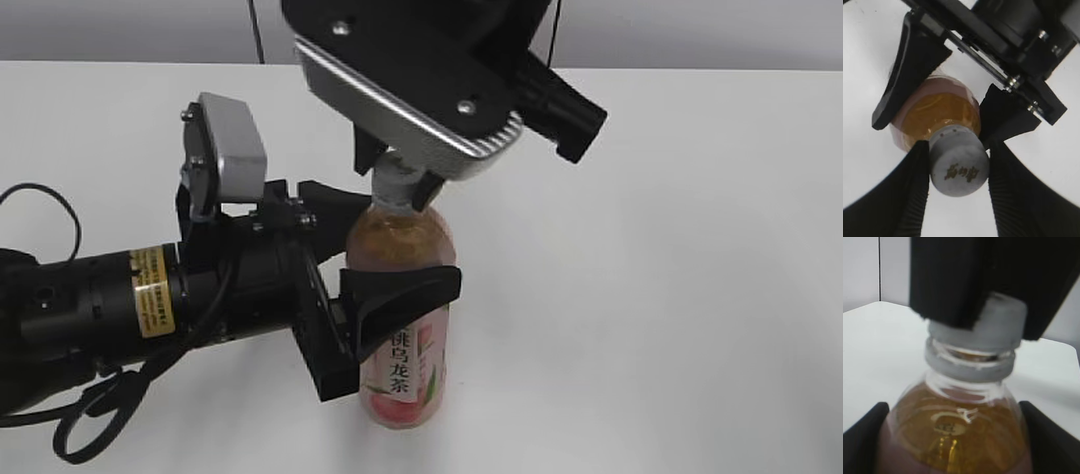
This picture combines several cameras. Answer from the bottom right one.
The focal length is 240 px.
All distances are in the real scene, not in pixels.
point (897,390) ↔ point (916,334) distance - 21 cm
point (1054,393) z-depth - 41 cm
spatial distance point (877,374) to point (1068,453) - 36 cm
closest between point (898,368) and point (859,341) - point (898,368)
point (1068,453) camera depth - 8 cm
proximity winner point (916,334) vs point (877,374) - point (877,374)
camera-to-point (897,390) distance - 36 cm
